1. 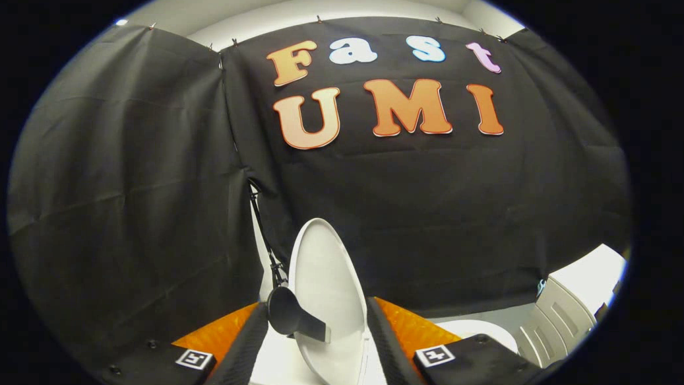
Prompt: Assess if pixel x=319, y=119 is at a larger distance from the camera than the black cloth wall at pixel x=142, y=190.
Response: Yes

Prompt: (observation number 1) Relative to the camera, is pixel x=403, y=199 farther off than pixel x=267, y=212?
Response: No

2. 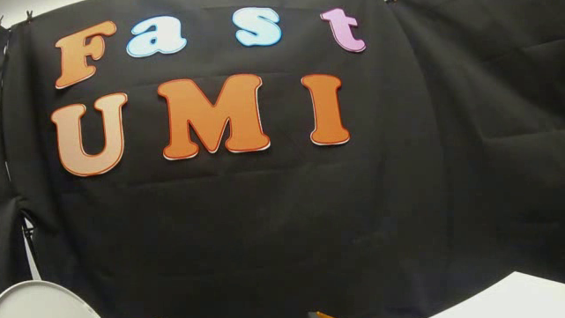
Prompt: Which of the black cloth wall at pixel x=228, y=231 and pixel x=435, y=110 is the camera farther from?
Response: Pixel x=435, y=110

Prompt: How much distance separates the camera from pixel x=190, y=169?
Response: 1041 mm

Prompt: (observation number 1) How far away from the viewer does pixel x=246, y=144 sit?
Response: 1181 mm

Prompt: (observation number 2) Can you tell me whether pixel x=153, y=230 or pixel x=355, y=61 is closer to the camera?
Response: Pixel x=153, y=230

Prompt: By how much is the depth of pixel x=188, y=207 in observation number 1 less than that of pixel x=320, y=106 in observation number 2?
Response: 368 mm

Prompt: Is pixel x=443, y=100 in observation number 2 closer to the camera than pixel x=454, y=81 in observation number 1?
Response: No

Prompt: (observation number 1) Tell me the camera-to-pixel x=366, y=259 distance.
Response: 1200 mm

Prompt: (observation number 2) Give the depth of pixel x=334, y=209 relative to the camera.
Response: 1124 mm

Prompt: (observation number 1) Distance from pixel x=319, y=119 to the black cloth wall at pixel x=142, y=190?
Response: 920 mm

